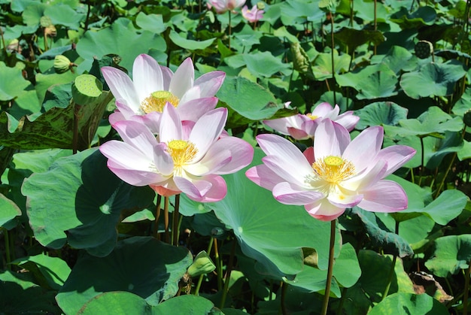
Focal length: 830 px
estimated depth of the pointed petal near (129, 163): 44.4 inches.
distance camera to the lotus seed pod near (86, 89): 46.7 inches.
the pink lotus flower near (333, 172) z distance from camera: 45.6 inches.
